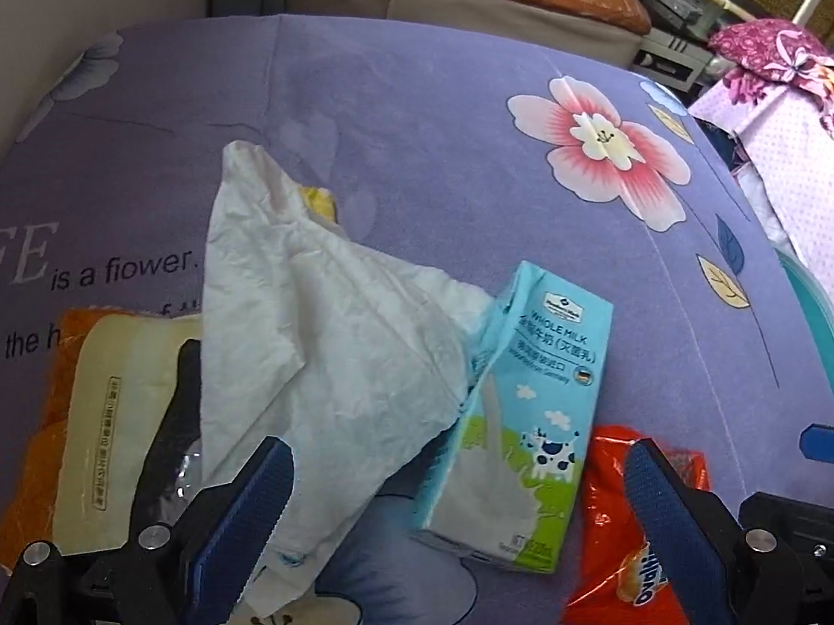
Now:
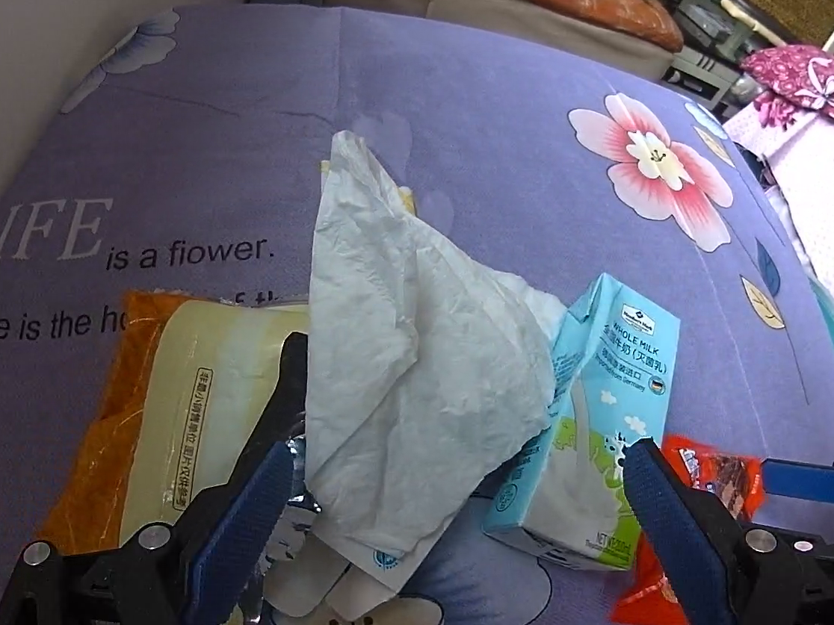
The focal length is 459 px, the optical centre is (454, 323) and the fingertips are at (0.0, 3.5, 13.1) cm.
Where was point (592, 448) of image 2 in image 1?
[505, 446]
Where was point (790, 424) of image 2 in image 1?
[758, 409]
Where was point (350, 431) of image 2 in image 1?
[240, 435]
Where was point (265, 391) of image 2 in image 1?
[165, 398]
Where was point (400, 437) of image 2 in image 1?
[294, 441]
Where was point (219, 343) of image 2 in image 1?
[127, 354]
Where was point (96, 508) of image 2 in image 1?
[40, 511]
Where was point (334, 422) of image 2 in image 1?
[226, 426]
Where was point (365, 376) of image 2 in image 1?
[253, 381]
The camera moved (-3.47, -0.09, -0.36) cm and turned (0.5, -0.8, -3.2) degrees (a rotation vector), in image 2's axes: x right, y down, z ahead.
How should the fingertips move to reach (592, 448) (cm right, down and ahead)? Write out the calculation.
In image 1: (505, 446)
Lens distortion: too large to triangulate
Depth ≈ 16.1 cm
Right of the camera ≈ 5.1 cm
Down from the camera ≈ 4.7 cm
Offset = (right, down, depth) − fingertips = (5.1, 4.7, 16.1) − (0.0, 3.5, 13.1) = (5.1, 1.2, 3.0) cm
Would closing now pinch that exact spot? no
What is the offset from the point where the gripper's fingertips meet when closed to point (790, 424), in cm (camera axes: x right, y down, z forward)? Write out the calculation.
In image 1: (758, 409)
Lens distortion: too large to triangulate
Depth ≈ 24.8 cm
Right of the camera ≈ 23.1 cm
Down from the camera ≈ 7.0 cm
Offset = (right, down, depth) − fingertips = (23.1, 7.0, 24.8) − (0.0, 3.5, 13.1) = (23.1, 3.5, 11.7) cm
Would closing now pinch that exact spot? no
